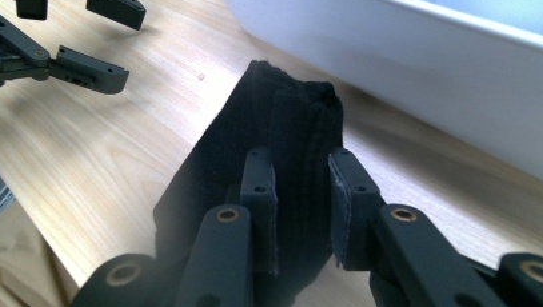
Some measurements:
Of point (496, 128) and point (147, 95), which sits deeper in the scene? point (147, 95)
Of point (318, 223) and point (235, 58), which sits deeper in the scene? point (235, 58)
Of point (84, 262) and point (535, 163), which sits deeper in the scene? point (84, 262)
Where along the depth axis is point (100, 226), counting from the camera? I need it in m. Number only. 0.18
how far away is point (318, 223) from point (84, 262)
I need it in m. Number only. 0.16
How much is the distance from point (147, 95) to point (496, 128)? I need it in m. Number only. 0.21
